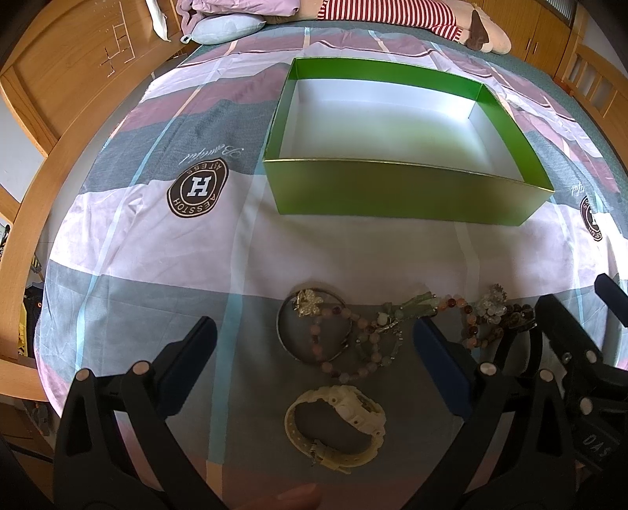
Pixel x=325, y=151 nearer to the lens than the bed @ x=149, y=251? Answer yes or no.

no

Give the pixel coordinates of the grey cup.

I can't spot any grey cup.

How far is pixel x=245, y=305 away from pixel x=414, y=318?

Best guess: 13.4 cm.

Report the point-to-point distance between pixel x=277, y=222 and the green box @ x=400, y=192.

It's about 10.9 cm.

